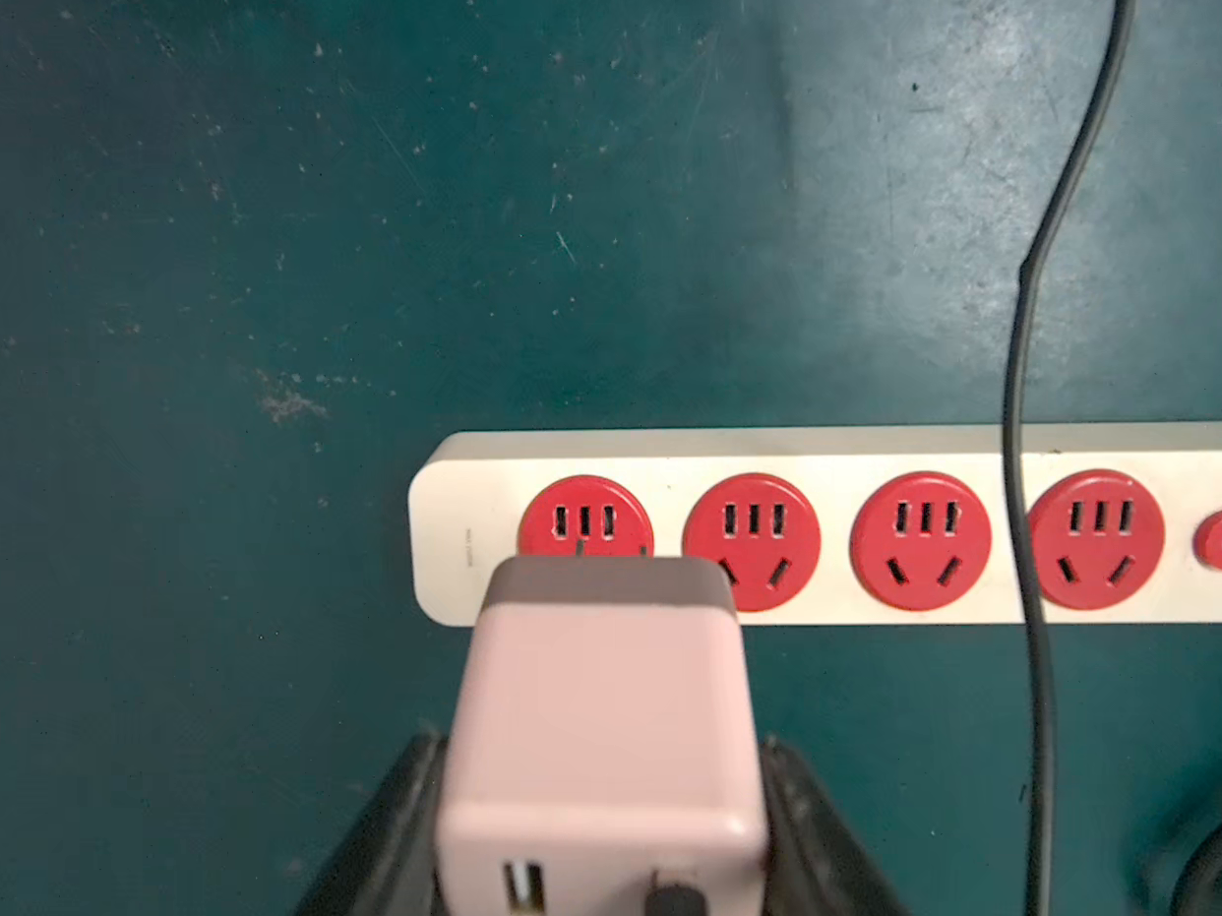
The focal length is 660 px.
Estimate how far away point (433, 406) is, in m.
0.203
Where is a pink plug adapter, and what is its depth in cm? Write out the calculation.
Location: (605, 796)
Opposite edges: (447, 752), (756, 755)
Size in pixels = sqrt((756 - 447)^2 + (755 - 752)^2) = 309 px
Actual size: about 3.9 cm
Depth = focal length * actual size / size in pixels = 660 * 3.9 / 309 = 8.3 cm
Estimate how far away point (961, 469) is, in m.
0.175
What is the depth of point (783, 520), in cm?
17.6
